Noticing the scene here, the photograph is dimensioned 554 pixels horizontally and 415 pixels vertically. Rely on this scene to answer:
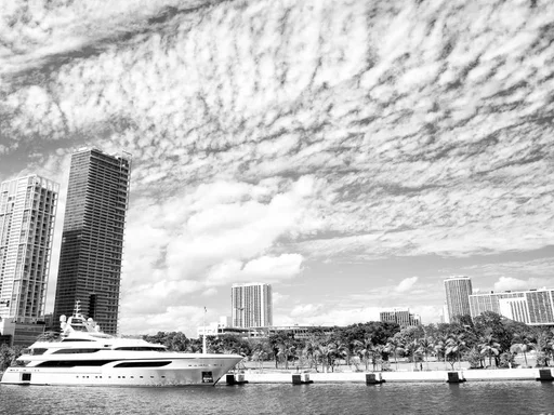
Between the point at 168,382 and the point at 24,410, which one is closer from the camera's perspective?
the point at 24,410

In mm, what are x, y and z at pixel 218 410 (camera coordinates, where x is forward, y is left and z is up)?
(48811, 6200, -21309)

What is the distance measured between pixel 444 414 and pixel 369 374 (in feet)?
112

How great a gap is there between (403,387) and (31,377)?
202 ft

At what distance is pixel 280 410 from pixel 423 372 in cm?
3483

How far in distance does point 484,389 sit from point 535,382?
11.8 meters

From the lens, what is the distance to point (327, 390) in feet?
217

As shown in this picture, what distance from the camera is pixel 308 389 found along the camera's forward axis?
227 ft

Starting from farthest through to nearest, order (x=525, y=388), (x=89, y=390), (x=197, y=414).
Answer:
(x=89, y=390) → (x=525, y=388) → (x=197, y=414)

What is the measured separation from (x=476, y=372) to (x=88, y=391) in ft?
190

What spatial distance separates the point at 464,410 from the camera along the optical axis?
4329 cm

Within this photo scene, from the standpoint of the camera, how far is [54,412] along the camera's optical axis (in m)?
48.6

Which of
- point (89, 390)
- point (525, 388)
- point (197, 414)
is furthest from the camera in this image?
point (89, 390)

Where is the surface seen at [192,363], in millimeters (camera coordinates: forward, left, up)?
(70137, 12833, -23602)

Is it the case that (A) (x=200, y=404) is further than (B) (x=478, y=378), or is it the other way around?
(B) (x=478, y=378)

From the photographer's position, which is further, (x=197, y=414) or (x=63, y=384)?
(x=63, y=384)

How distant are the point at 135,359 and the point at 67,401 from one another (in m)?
13.8

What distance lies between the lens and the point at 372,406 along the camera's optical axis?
4771cm

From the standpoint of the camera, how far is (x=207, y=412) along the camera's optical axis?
4727 centimetres

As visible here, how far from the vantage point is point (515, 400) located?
4765 cm

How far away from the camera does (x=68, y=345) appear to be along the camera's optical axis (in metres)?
75.4

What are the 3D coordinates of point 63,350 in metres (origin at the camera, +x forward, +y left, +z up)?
(76.35, 35.21, -23.61)

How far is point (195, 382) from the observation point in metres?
70.7
